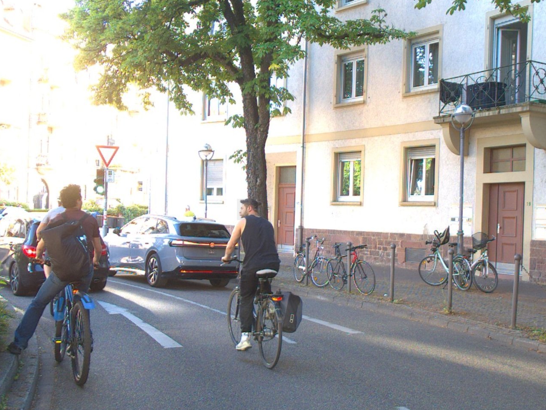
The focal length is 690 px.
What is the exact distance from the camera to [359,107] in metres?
21.9

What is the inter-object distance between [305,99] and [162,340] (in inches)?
630

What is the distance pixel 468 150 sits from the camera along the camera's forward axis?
18213 millimetres

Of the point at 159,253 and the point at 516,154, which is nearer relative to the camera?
the point at 159,253

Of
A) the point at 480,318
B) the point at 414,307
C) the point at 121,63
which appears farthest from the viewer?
the point at 121,63

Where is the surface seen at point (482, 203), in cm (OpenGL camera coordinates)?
(546, 3, -1783)

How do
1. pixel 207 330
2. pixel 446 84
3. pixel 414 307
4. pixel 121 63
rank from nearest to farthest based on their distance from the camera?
pixel 207 330, pixel 414 307, pixel 446 84, pixel 121 63

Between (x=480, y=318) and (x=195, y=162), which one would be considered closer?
(x=480, y=318)

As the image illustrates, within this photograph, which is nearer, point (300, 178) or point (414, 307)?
point (414, 307)

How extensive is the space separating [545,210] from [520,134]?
6.35ft

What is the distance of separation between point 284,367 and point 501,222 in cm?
1191

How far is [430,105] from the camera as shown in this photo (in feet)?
64.1

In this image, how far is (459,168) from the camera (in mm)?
18464

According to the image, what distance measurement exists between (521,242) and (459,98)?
151 inches

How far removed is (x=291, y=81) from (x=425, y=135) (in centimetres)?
647

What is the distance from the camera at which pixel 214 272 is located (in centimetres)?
1474

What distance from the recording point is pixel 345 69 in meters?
22.8

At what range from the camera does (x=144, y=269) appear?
51.5 ft

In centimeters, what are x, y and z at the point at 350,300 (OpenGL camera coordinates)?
(152, -178, -1345)

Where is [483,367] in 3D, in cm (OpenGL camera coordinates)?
(229, -168, -743)

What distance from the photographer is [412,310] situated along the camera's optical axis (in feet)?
38.3

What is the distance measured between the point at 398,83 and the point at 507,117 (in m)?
4.62

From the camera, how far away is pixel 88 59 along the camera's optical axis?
1901 cm
